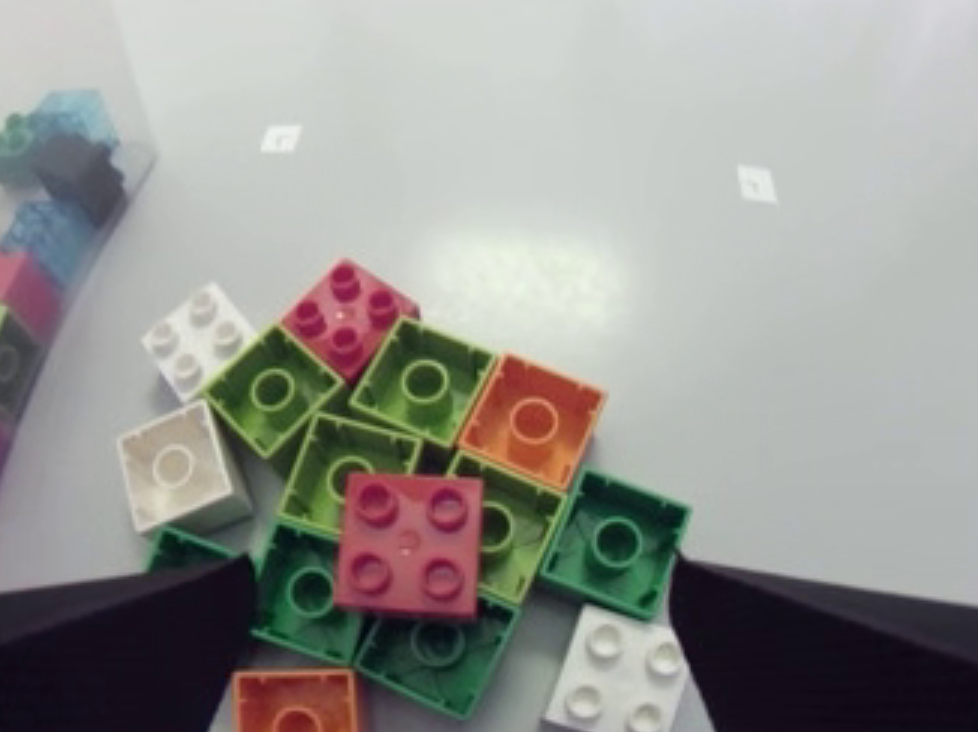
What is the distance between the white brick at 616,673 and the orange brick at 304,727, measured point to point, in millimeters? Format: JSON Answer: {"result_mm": 80}
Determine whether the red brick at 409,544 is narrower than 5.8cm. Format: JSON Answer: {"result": true}
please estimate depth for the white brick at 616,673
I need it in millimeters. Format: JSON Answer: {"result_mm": 156}
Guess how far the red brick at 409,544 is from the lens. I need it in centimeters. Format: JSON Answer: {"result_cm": 14.7}
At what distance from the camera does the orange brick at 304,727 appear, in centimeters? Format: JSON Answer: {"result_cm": 15.6}
